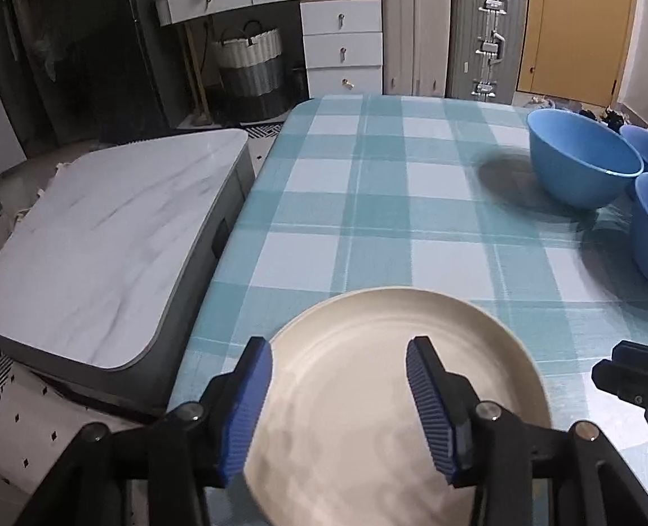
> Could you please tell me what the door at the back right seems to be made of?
It seems to be made of wood.
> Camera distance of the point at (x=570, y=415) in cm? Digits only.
20.1
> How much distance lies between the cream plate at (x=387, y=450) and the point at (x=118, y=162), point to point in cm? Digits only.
84.2
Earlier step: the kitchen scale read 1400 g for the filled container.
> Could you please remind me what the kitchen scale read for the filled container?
The kitchen scale read 1400 g.
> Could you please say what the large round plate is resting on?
On the checked tablecloth
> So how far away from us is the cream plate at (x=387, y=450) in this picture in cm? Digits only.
20.5
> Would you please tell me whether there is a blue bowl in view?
Yes, there is a blue bowl on the right side.
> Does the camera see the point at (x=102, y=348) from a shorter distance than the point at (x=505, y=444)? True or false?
false
